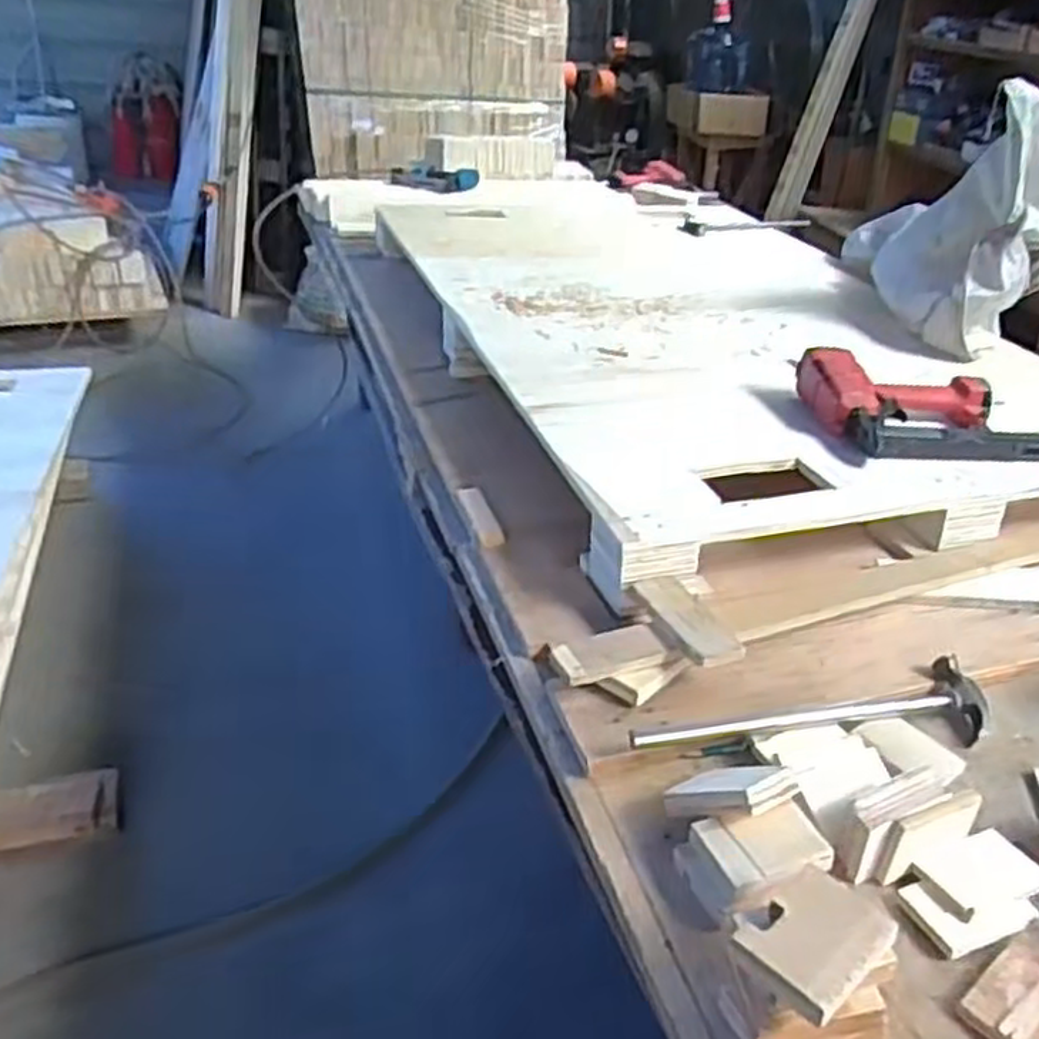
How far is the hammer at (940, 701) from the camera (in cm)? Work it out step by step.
Edge pixels: (629, 735), (986, 732)
Real size across the line of sight ≈ 33.4 cm
Size in the image = √((986 - 629)² + (735 - 732)²) = 357 px
Focal length ≈ 970 px
Distance from the camera = focal length · real size / size in the image = 970 · 33.4 / 357 = 90.8 cm
